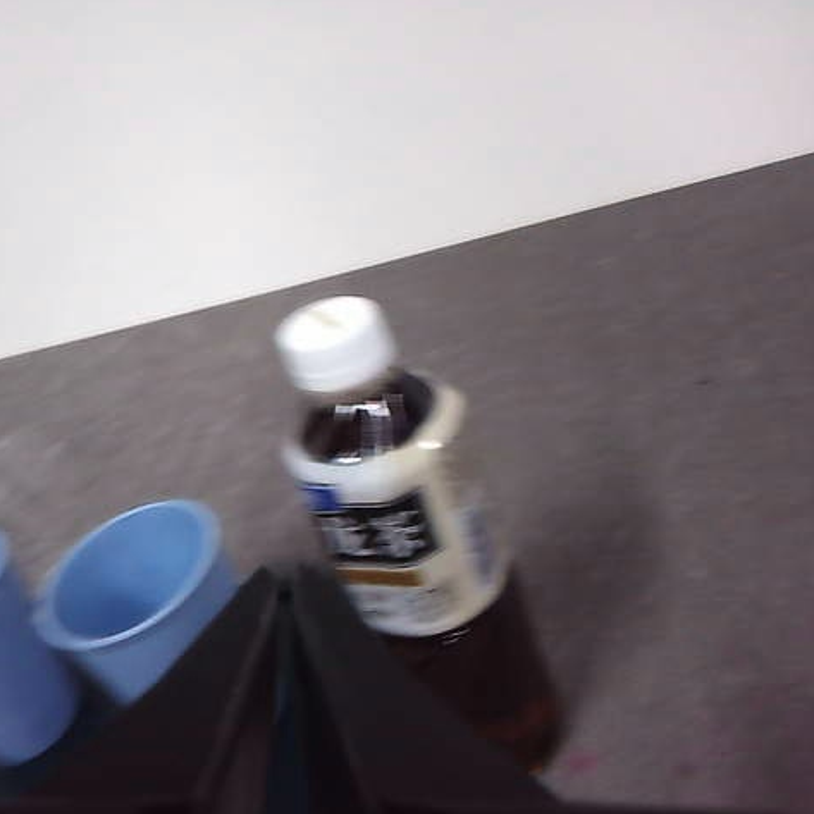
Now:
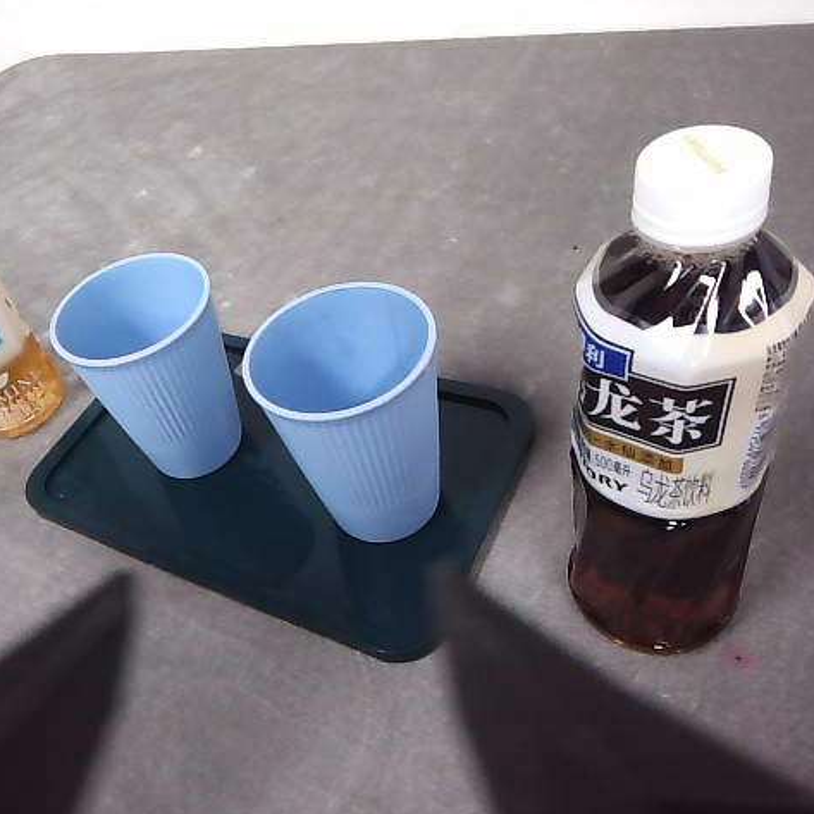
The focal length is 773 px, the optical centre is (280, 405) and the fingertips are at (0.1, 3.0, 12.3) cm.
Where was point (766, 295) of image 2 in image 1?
[411, 410]
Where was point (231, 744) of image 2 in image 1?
out of view
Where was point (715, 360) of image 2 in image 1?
[399, 473]
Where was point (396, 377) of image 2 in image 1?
[189, 575]
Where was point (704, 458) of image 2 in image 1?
[438, 564]
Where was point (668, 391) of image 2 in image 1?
[378, 511]
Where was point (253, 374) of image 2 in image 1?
[60, 615]
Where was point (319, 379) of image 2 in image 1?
[125, 604]
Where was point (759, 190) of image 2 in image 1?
[371, 333]
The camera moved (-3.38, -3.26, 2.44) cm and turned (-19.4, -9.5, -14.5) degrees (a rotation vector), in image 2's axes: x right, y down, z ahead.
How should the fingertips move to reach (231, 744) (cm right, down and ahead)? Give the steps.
In image 1: out of view, so can't triangulate
Depth ≈ 33.3 cm
Right of the camera = (x - centre x) × depth / focal length = (231 - 280) × 33.3 / 773 = -2.1 cm
Down from the camera = (y - centre y) × depth / focal length = (744 - 405) × 33.3 / 773 = 14.6 cm
Offset = (right, down, depth) - fingertips = (-2.1, 14.6, 33.3) - (0.1, 3.0, 12.3) = (-2.2, 11.6, 21.0) cm
Between the fingers? no
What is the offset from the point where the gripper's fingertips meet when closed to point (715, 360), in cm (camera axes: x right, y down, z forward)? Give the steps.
In image 1: (399, 473)
Lens distortion: small
Without the rotation = (399, 473) rotated by (19.4, 9.5, 14.5) degrees = (551, 254)
Disparity in x = 551 - 715 = -164 px
Pixels from centre = 551 - 280 = 271 px
Depth = (focal length × move right - pixels from centre × move ahead) / disparity = (773 × (-3.38) - 271 × 2.44) / (-164) = (-2612.74 - 661.24) / (-164) = -3273.98 / (-164) = 20.0 cm
Right of the camera = (x - centre x) × depth / focal length = (715 - 280) × 20.0 / 773 = 11.3 cm
Down from the camera = (y - centre y) × depth / focal length = (360 - 405) × 20.0 / 773 = -1.2 cm
Offset = (right, down, depth) - fingertips = (11.3, -1.2, 20.0) - (0.1, 3.0, 12.3) = (11.2, -4.2, 7.7) cm
Between the fingers? no
